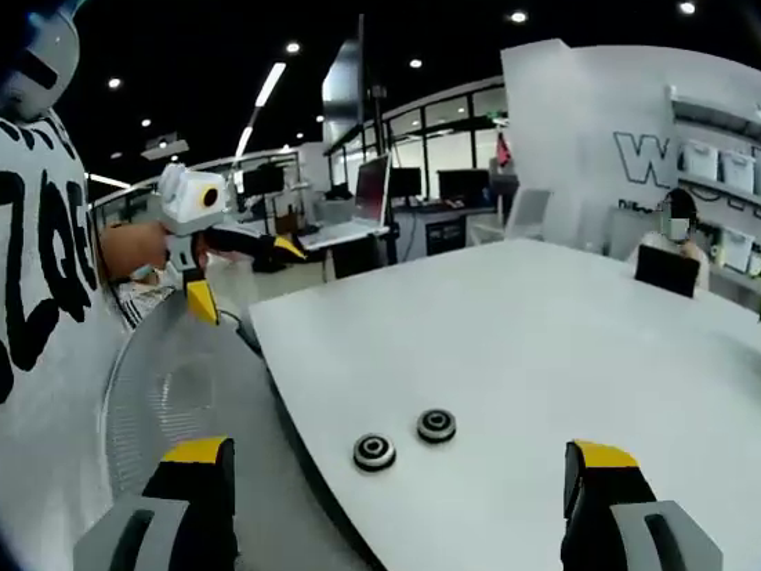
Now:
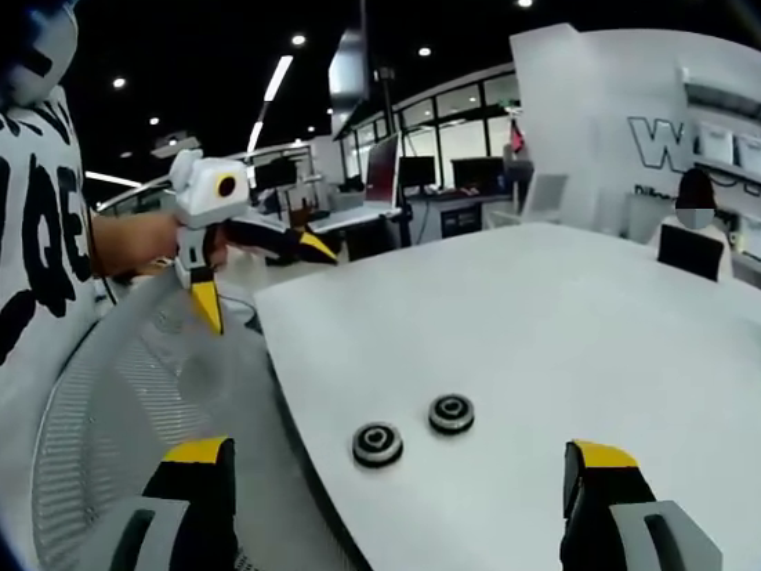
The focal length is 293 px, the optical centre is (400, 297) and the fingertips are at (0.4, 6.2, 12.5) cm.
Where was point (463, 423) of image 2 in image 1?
[446, 434]
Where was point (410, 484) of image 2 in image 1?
[405, 487]
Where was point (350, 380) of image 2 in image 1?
[346, 395]
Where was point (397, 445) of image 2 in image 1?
[391, 453]
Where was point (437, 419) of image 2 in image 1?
[424, 430]
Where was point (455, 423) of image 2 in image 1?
[439, 434]
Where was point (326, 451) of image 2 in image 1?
[329, 457]
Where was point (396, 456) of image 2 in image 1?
[390, 462]
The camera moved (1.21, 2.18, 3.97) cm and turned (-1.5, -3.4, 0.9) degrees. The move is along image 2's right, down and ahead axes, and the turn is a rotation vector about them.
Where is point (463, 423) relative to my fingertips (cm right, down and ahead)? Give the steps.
Same point in image 1: (446, 434)
Lens distortion: small
Corrected for the turn = (446, 434) rotated by (1.5, 3.4, -0.9) degrees = (465, 425)
Disparity in x = 465 - 463 = 2 px, too small to triangulate
Depth ≈ 23.5 cm
Right of the camera ≈ 5.5 cm
Down from the camera ≈ 11.0 cm
From the fingertips = (right, down, depth) - fingertips = (5.5, 11.0, 23.5) - (0.4, 6.2, 12.5) = (5.1, 4.8, 11.0) cm
Would the fingertips close on that exact spot? no
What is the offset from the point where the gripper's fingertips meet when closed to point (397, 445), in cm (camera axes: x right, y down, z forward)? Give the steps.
Same point in image 1: (391, 453)
Lens distortion: noticeable, but triangulation still works here
Corrected for the turn = (391, 453) rotated by (1.5, 3.4, -0.9) degrees = (411, 443)
Disparity in x = 411 - 397 = 14 px
Pixels from centre = 411 - 400 = 11 px
Depth = (focal length * move right - pixels from centre * move ahead) / disparity = (293 * 1.21 - 11 * 3.97) / 14 = (354.53 - 43.67) / 14 = 310.86 / 14 = 22.2 cm
Right of the camera ≈ -0.3 cm
Down from the camera ≈ 12.4 cm
From the fingertips = (right, down, depth) - fingertips = (-0.3, 12.4, 22.2) - (0.4, 6.2, 12.5) = (-0.7, 6.2, 9.7) cm
Would the fingertips close on that exact spot? no
